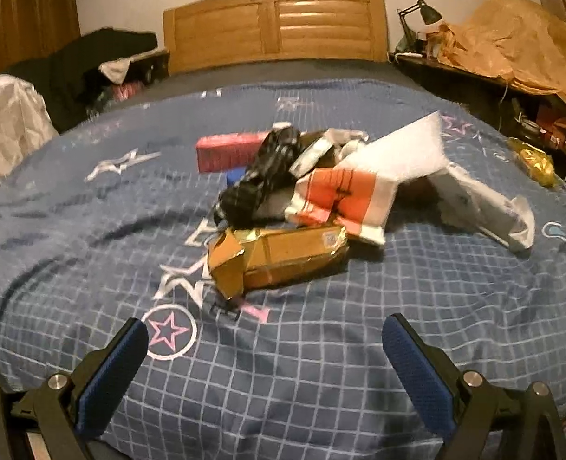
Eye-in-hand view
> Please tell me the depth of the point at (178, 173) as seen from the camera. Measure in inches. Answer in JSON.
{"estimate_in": 14.2}
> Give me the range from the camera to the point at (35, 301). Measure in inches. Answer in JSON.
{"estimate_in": 7.0}
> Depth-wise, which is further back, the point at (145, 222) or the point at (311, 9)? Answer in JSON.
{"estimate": "point at (311, 9)"}
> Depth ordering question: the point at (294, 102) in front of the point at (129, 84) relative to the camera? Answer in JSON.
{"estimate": true}
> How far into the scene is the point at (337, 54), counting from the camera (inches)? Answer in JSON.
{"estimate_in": 60.7}
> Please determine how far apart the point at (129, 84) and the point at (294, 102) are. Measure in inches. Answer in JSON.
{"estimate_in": 49.9}
